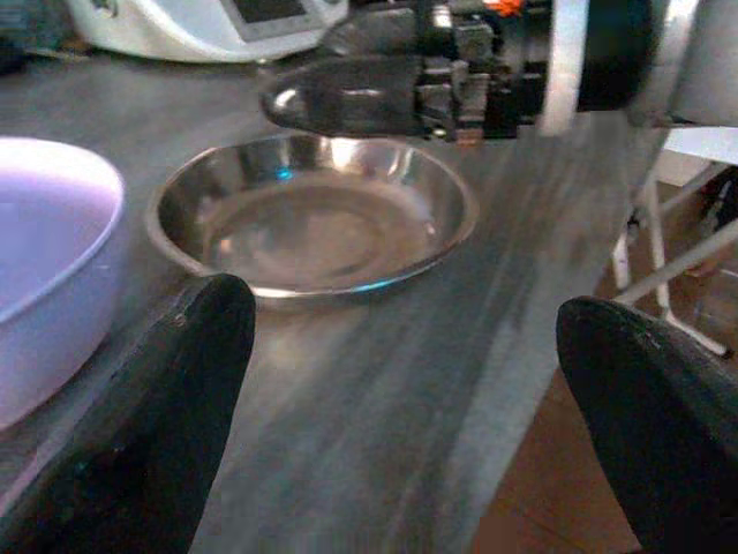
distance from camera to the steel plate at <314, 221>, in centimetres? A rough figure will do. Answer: 26 centimetres
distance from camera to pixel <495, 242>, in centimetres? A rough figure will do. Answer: 26 centimetres
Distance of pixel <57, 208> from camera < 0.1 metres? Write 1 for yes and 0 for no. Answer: 0
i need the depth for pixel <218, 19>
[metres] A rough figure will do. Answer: 0.45 metres
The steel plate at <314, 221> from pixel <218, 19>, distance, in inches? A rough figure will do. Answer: 12 inches
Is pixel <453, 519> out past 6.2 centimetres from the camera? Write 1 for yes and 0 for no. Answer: 1
